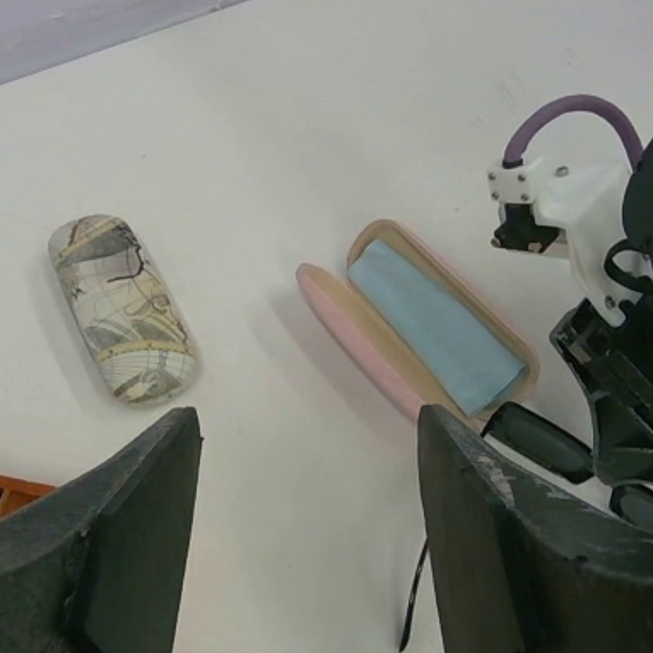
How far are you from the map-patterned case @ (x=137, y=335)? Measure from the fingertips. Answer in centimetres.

~29.6 cm

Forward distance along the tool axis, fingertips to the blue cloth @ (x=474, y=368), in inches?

~6.9 in

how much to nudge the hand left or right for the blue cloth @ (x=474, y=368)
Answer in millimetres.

right: 105 mm

